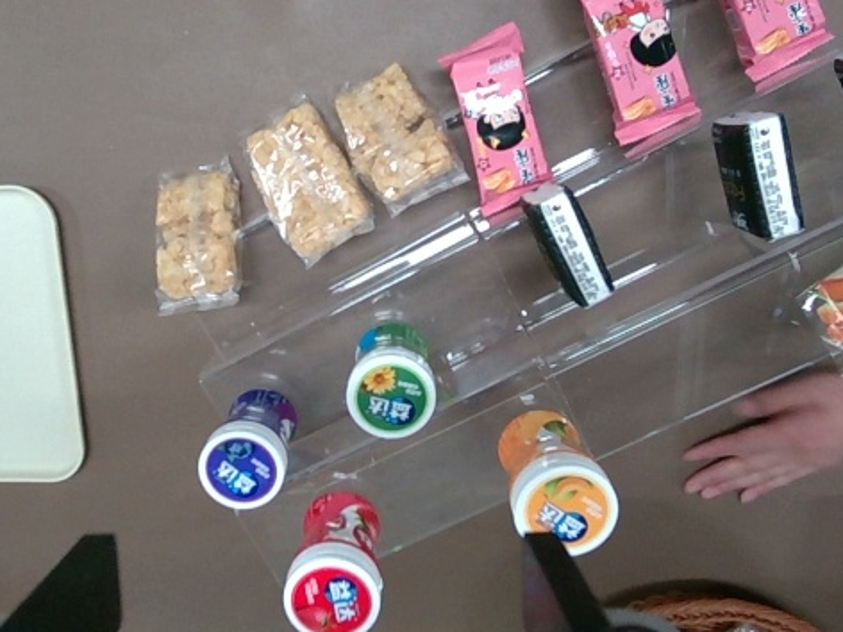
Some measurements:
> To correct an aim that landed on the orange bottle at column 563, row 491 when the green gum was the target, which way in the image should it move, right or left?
left
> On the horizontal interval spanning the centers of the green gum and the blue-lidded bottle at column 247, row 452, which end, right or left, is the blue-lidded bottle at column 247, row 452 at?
left
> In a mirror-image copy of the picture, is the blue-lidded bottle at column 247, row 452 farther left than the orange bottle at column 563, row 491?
no
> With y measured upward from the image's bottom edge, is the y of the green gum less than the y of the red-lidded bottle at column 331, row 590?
no
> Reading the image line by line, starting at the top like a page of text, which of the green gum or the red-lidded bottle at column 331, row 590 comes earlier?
the green gum
